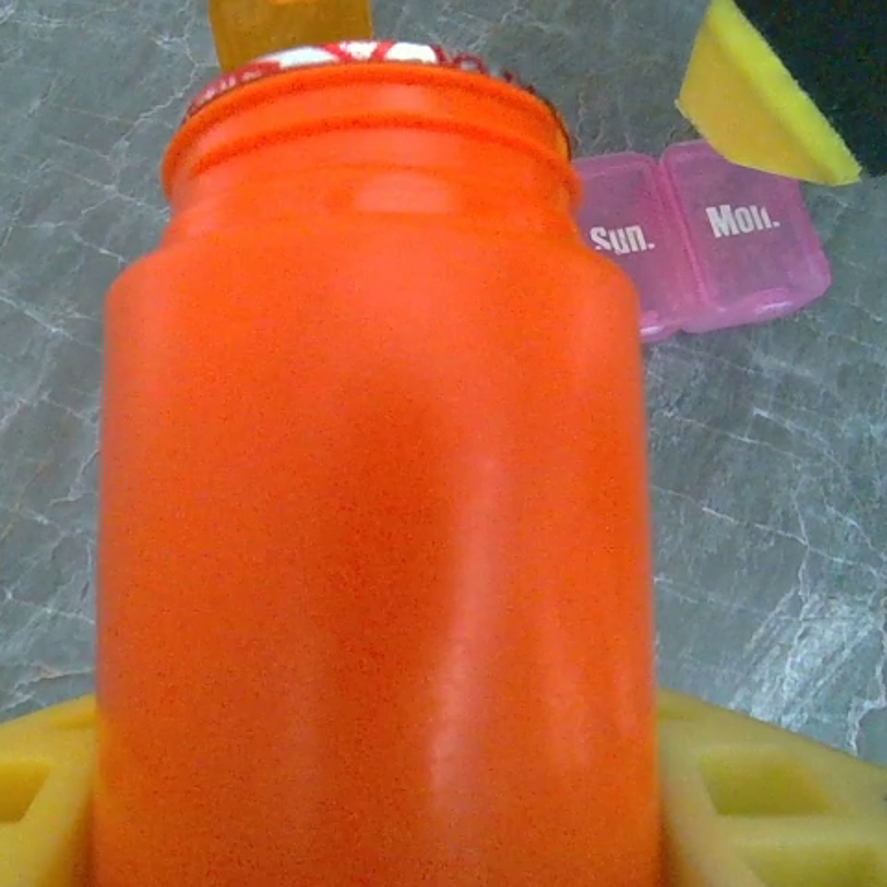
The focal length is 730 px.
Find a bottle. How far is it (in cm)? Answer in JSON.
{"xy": [364, 462], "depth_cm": 5.4}
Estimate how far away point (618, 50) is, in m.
0.187
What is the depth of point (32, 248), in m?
0.168
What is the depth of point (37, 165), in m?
0.173
